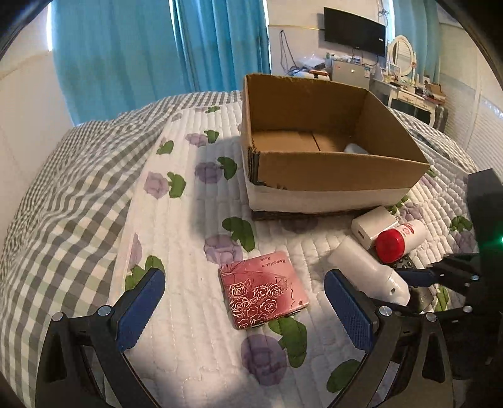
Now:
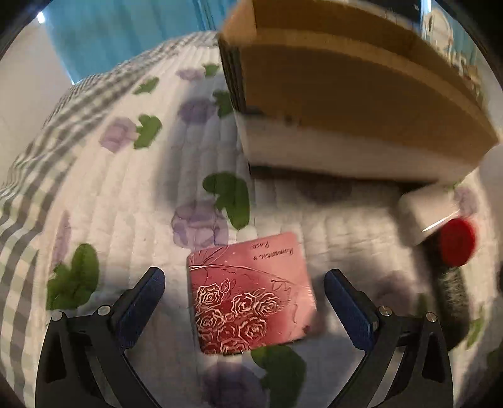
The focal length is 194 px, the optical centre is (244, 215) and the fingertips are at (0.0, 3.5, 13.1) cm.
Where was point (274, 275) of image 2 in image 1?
[276, 274]
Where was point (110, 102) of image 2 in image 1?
[138, 158]
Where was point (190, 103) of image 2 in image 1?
[202, 165]
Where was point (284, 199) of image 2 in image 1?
[274, 232]
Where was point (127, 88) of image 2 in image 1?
[148, 146]
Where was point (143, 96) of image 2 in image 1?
[165, 156]
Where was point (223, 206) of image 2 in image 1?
[237, 238]
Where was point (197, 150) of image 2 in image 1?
[215, 202]
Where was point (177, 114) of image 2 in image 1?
[195, 173]
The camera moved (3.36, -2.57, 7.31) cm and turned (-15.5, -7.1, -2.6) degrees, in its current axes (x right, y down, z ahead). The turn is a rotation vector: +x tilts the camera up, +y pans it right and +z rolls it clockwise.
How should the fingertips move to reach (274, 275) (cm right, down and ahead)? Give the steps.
Same point in image 1: (276, 274)
Lens distortion: small
Without the rotation = (276, 274) rotated by (15.5, 7.1, 2.6) degrees = (298, 222)
Shift in y = 222 − 275 = -53 px
Pixels from centre = 222 − 215 = 7 px
Depth = (focal length × move down − pixels from centre × move ahead) ÷ shift = (194 × (-2.57) − 7 × 7.31) ÷ (-53) = (-498.58 − 51.17) ÷ (-53) = -549.75 ÷ (-53) = 10.4 cm
Right of the camera ≈ 1.7 cm
Down from the camera ≈ 3.4 cm
From the fingertips = (right, down, depth) − fingertips = (1.7, 3.4, 10.4) − (0.0, 3.5, 13.1) = (1.7, -0.1, -2.7) cm
Would the fingertips close on that exact spot? maybe
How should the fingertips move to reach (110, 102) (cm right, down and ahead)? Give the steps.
Same point in image 1: (138, 158)
Lens distortion: too large to triangulate
Depth ≈ 15.3 cm
Right of the camera ≈ -15.3 cm
Down from the camera ≈ -12.8 cm
From the fingertips = (right, down, depth) − fingertips = (-15.3, -12.8, 15.3) − (0.0, 3.5, 13.1) = (-15.3, -16.3, 2.2) cm
Would the fingertips close on that exact spot? no
